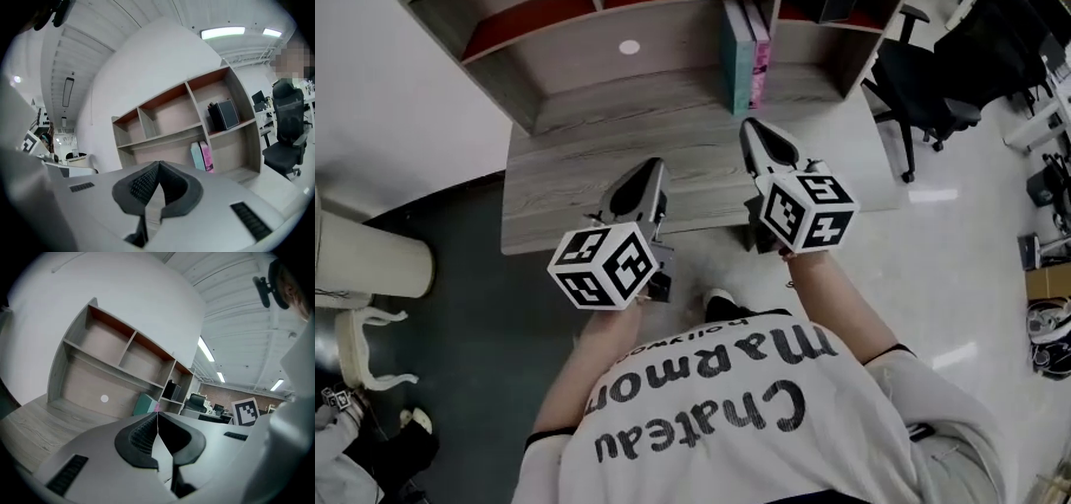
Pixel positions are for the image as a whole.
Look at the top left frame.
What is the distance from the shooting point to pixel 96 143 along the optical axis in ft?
3.467

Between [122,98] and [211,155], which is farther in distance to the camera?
[122,98]

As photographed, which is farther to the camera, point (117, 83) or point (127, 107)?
point (117, 83)

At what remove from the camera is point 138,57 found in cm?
64.5

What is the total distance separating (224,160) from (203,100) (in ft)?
1.277

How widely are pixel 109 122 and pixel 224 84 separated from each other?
3.738ft

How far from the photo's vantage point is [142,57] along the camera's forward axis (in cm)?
62.1

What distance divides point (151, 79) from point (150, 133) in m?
0.447

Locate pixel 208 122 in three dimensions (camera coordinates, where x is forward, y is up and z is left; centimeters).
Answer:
(39.1, 1.4, -28.7)

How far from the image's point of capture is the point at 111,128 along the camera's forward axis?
79.9 centimetres

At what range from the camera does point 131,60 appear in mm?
701

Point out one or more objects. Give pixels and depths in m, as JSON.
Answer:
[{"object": "teal book", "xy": [198, 156], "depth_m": 0.257}]

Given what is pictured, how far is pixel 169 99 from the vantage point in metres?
0.464

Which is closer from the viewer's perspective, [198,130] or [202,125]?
[202,125]

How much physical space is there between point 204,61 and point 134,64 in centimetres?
69.5

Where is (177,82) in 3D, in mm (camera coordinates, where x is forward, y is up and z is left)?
(472, 294, -126)

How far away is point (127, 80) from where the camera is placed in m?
0.700

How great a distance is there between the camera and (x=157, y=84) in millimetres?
540
